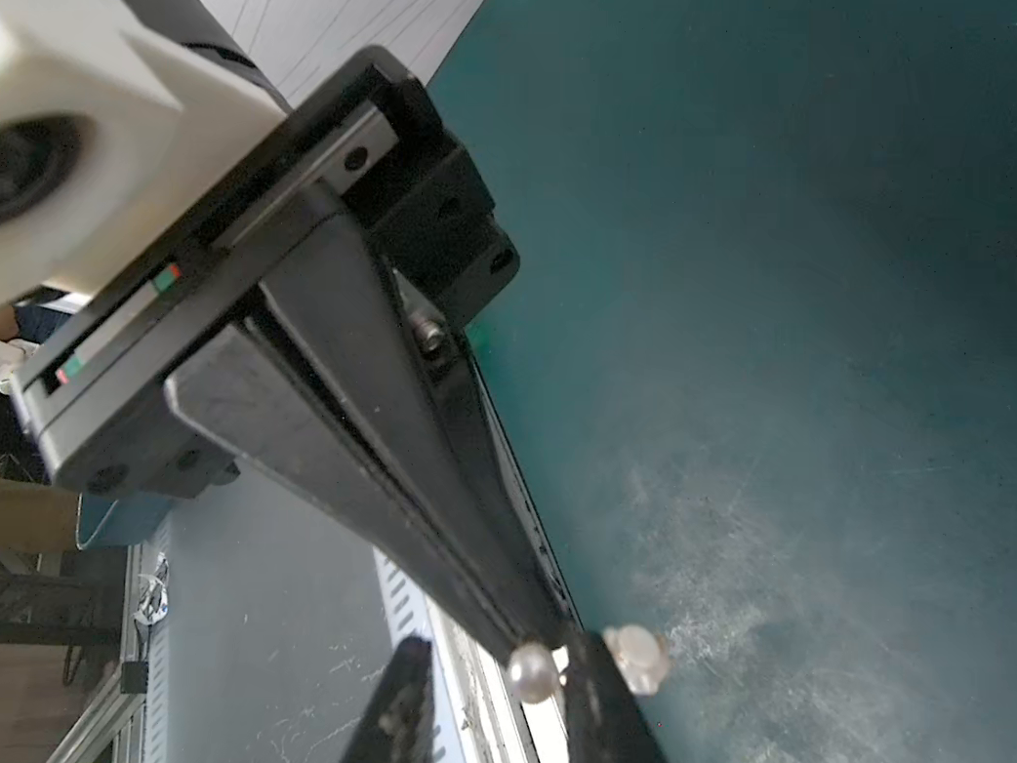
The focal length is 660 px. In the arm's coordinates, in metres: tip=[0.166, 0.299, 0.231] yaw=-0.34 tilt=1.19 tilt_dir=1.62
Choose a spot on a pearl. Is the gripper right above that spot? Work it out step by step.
Pearl: at (531, 669)
Spot straight below the gripper: (526, 685)
Offset right in the image ≈ 0.002 m
Offset up in the image ≈ 0.002 m
Image right, in the arm's axes = (cos(yaw), sin(yaw)) = (cos(-0.34), sin(-0.34)) = (0.943, -0.333)
Image up, in the arm's axes = (-sin(yaw), cos(yaw)) = (0.333, 0.943)
Move = offset right × image right + offset up × image up = 0.002 × (0.943, -0.333) + 0.002 × (0.333, 0.943) = (0.003, 0.001) m
Goal = tip + move = (0.166, 0.299) + (0.003, 0.001) = (0.169, 0.300) m
Distance to move = √(0.003² + 0.001²) = 0.003 m
Lined up (within 0.02 m)? 0.003 < 0.02, so yes
